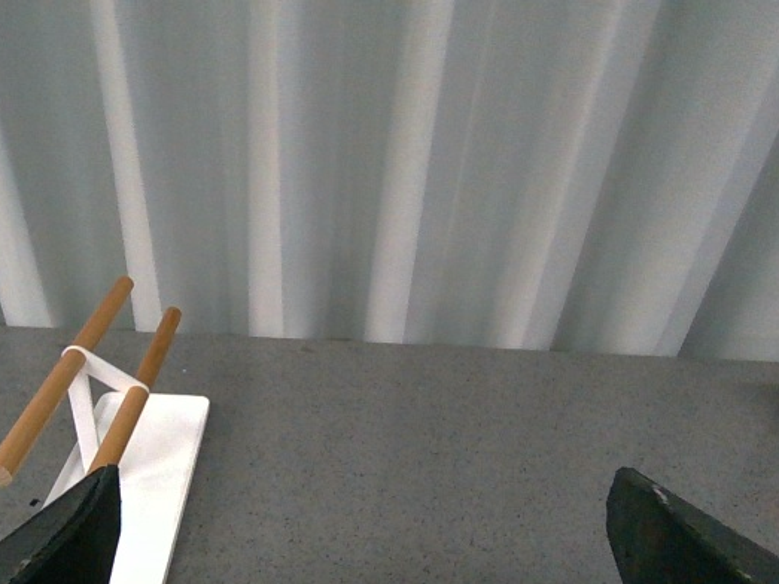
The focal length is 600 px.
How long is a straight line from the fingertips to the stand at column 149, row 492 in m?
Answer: roughly 0.401m
